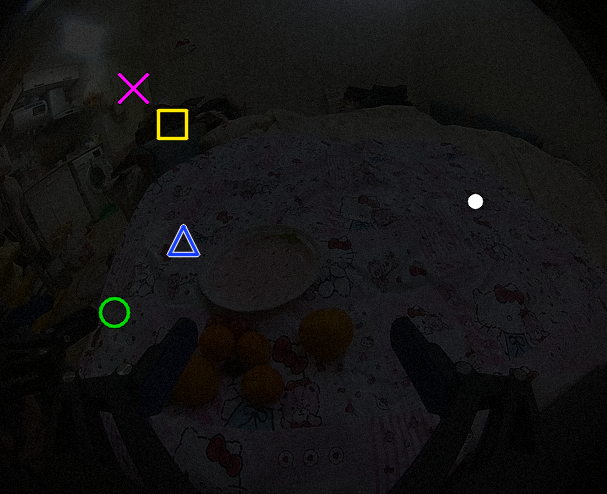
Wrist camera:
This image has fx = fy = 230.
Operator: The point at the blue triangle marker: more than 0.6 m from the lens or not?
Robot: no
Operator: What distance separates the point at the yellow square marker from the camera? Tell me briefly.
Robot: The depth is 0.792 m.
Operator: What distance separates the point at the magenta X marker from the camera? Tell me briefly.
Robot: 2.141 m, roughly.
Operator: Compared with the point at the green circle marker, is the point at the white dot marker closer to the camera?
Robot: no
